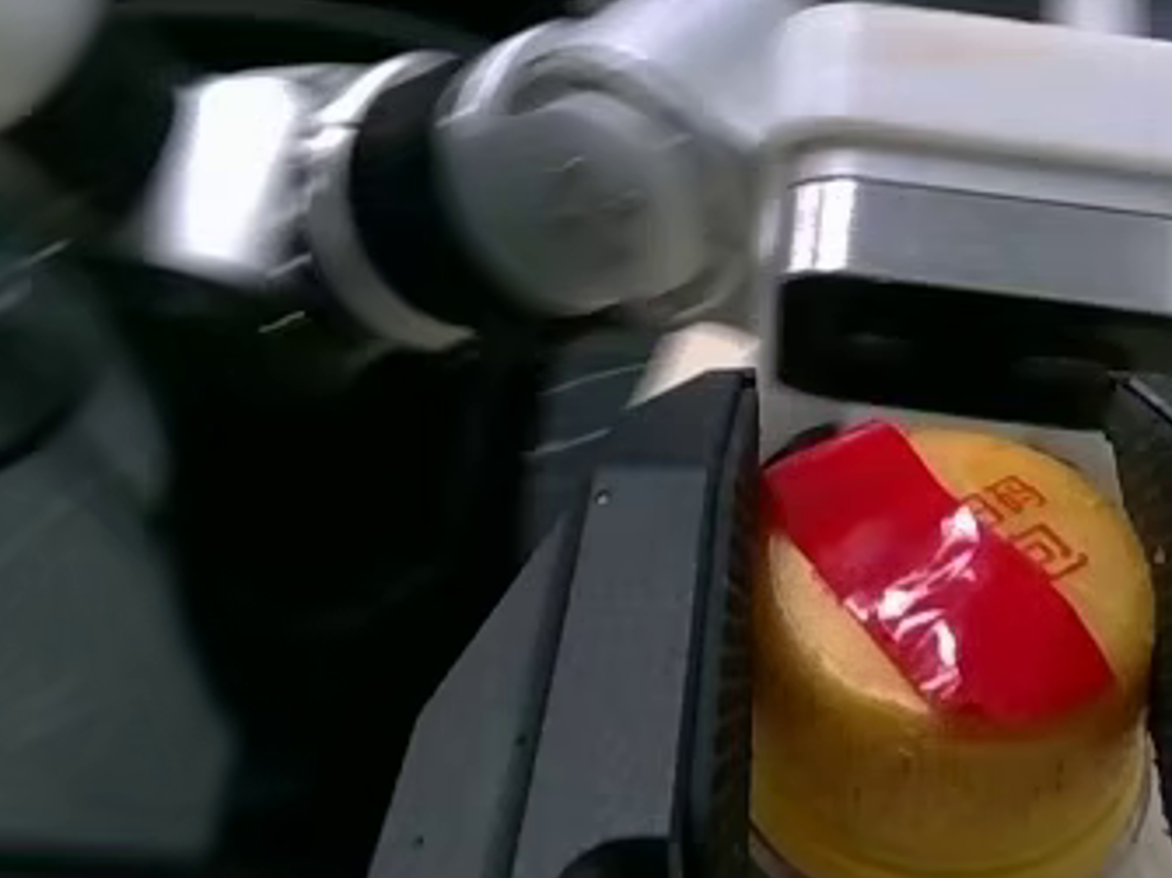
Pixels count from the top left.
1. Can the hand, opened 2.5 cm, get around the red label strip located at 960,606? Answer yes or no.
yes
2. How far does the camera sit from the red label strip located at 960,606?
8.7 cm
